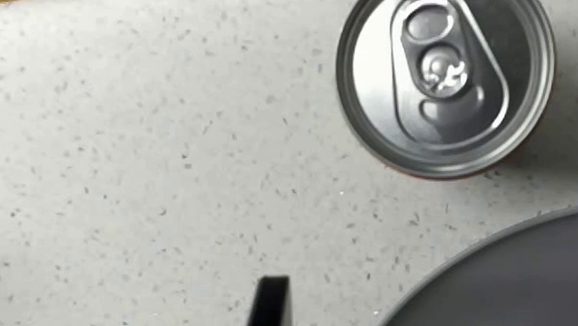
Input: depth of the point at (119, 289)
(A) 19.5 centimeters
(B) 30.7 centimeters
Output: (B) 30.7 centimeters
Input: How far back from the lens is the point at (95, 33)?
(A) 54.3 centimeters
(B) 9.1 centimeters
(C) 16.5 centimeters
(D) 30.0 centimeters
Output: (D) 30.0 centimeters
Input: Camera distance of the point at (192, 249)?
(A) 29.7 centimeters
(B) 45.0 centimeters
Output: (A) 29.7 centimeters
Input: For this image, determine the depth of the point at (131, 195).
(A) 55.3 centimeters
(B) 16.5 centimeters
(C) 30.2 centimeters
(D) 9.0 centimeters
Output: (C) 30.2 centimeters
